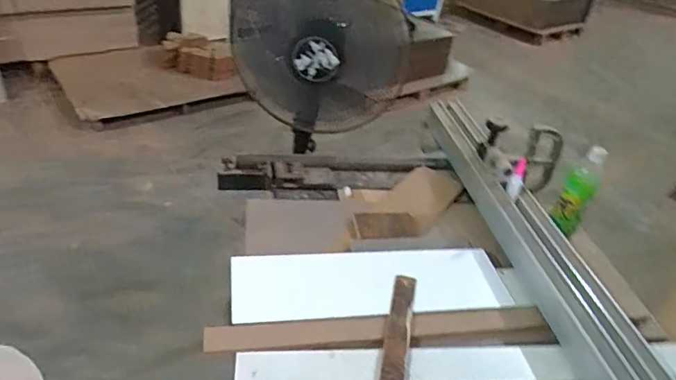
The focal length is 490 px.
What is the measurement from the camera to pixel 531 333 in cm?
83.0

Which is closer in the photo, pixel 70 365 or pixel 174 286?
pixel 70 365

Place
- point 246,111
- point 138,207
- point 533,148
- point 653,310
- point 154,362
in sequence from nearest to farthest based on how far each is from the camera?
point 533,148, point 154,362, point 653,310, point 138,207, point 246,111

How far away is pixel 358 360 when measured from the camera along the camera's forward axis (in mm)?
748

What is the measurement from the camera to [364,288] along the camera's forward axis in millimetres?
845

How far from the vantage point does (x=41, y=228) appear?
2030mm

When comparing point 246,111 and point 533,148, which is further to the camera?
point 246,111

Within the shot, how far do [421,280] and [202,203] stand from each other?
1.567m

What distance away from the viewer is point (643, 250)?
229.6 cm

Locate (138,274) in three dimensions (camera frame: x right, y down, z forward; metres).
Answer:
(-0.823, 0.351, 2.025)

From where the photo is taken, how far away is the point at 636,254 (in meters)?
2.265

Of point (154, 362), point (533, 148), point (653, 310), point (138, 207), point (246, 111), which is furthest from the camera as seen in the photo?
point (246, 111)

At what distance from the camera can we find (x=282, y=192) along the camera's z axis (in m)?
1.093

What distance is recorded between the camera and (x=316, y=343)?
0.764 meters

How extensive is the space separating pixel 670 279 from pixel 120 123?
2772 mm

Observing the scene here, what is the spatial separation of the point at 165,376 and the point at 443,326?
1.068m

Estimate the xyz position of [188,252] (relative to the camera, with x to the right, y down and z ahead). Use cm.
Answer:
(-63.4, 26.6, 208.1)

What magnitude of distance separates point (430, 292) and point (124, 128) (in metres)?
2.296

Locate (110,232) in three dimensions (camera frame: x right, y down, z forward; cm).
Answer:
(-96.7, 18.1, 208.4)

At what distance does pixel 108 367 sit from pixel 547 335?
53.07 inches

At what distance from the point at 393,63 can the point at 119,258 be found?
1.395m

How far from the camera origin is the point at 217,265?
206.8 centimetres

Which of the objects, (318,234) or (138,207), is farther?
(138,207)
